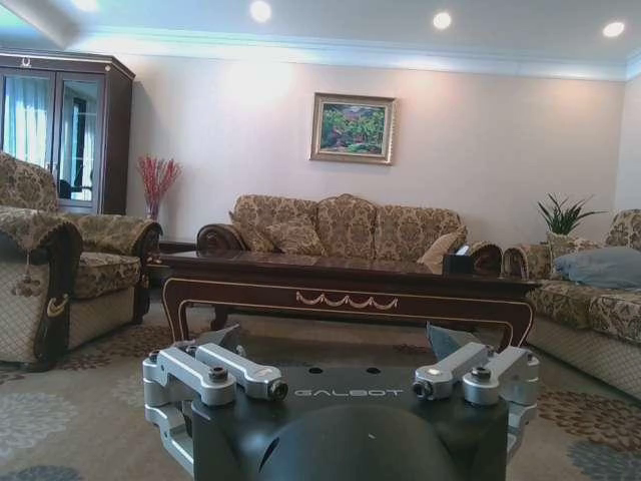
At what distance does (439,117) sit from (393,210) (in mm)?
1077

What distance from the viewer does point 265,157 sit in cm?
380.6

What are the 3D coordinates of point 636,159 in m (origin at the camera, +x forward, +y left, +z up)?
(3.533, -2.918, 0.756)

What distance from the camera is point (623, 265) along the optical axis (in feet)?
6.904

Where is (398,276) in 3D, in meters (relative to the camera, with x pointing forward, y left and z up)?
(1.712, -0.360, -0.144)

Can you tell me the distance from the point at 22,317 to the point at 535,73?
4.399 metres

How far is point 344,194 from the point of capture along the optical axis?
12.100ft

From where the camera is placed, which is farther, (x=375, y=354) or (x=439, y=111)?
(x=439, y=111)

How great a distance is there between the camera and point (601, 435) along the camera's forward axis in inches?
54.73

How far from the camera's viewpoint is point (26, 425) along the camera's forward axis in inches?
47.16

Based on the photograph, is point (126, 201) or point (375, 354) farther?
point (126, 201)

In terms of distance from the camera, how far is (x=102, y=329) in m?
2.034

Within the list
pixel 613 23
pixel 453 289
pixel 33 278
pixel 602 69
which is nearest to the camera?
pixel 33 278

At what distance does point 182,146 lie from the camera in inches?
150.30

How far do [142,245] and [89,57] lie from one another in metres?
2.074

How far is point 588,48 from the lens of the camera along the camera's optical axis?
11.671ft

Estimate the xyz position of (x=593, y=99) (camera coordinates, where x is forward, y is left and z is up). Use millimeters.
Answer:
(3749, -2683, 1383)

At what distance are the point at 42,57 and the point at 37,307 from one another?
2.881m

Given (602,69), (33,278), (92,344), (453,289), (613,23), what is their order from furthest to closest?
(602,69) → (613,23) → (92,344) → (453,289) → (33,278)

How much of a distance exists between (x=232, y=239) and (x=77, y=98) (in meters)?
2.034

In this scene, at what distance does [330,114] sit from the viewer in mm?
3769

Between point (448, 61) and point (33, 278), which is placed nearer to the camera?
point (33, 278)

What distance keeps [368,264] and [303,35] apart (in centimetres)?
268.5
